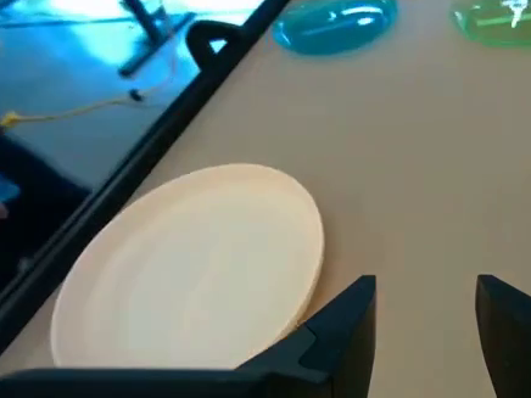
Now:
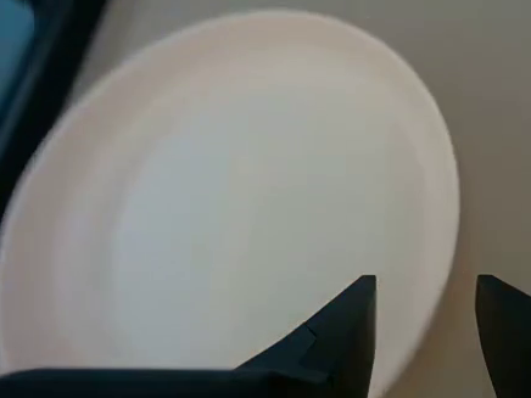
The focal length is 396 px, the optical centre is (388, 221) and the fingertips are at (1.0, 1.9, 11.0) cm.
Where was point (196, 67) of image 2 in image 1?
[191, 196]
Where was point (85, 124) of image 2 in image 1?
[117, 228]
